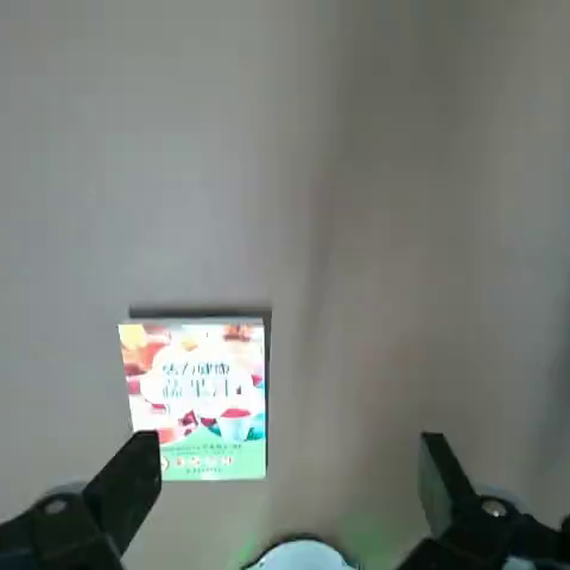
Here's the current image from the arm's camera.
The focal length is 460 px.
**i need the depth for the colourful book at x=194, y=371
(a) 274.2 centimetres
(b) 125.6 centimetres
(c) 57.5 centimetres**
c

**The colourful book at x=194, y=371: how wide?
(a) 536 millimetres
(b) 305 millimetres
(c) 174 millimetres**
c

